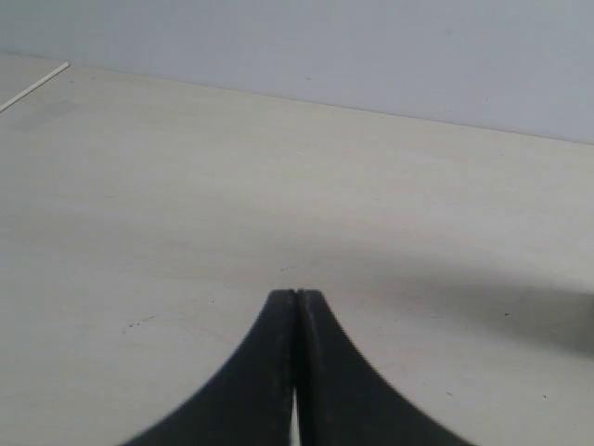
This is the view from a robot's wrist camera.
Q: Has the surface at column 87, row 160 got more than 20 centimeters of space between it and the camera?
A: Yes.
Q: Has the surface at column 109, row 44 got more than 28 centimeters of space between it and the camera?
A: Yes.
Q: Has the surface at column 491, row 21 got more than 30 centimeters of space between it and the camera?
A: Yes.
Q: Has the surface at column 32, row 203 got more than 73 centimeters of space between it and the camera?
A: No.
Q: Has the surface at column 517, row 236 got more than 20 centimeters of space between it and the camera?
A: Yes.
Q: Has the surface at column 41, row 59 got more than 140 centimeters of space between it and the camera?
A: No.
